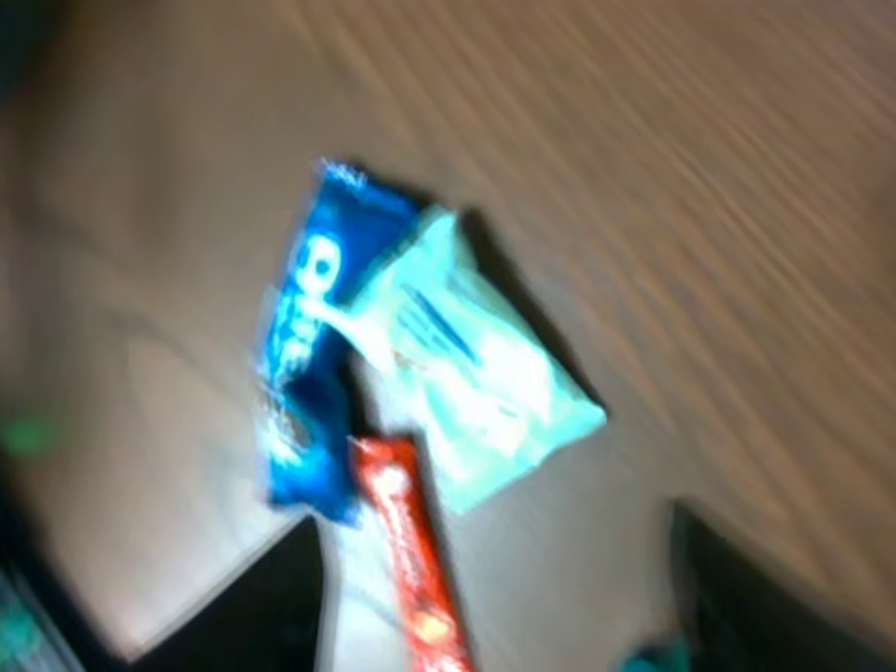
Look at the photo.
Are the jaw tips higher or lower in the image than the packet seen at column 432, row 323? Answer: Lower
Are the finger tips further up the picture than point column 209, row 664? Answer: Yes
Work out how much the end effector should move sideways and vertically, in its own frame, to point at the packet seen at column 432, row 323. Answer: Left by 2.5 cm, then down by 4.4 cm
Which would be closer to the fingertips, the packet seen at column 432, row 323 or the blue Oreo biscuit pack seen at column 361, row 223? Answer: The packet
